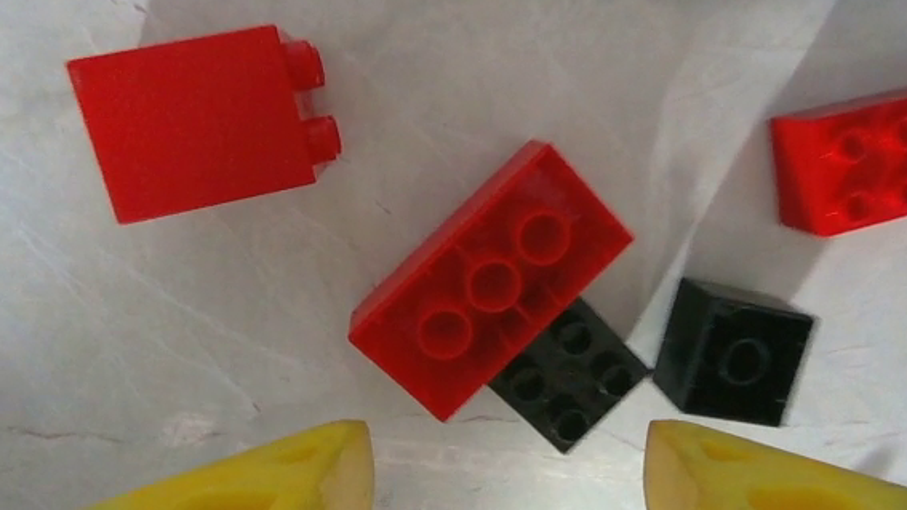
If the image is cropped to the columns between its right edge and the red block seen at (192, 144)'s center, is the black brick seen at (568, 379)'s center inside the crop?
Yes
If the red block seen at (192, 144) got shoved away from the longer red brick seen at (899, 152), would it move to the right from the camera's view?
No
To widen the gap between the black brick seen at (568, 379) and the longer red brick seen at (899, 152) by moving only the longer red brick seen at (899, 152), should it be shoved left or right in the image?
Right
